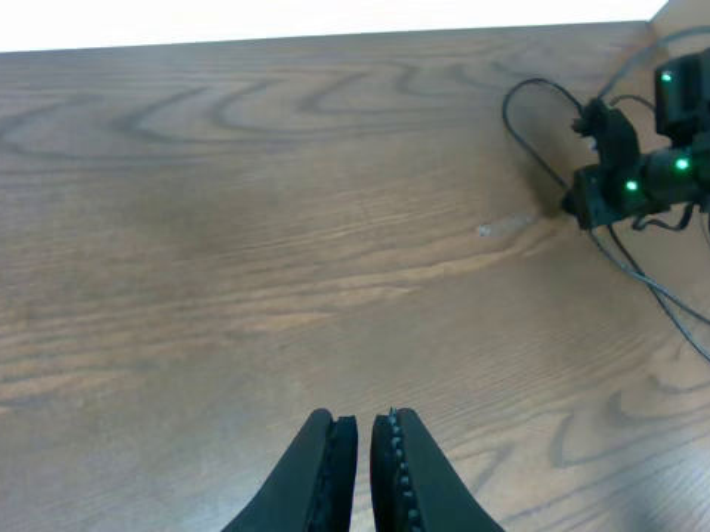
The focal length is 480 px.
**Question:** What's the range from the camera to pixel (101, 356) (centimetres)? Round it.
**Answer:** ~41 cm

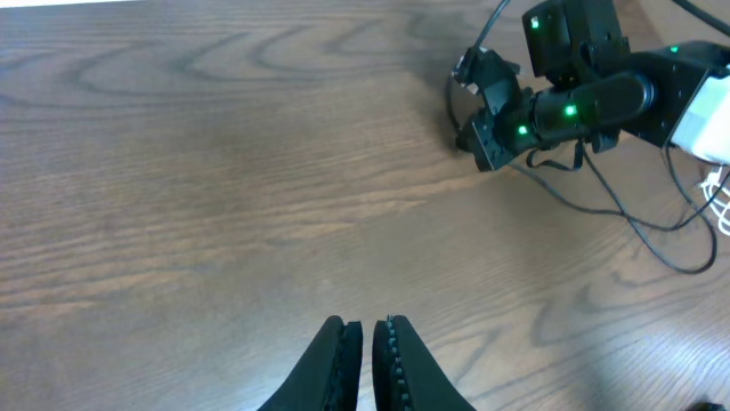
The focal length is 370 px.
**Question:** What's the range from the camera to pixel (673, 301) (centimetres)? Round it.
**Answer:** ~55 cm

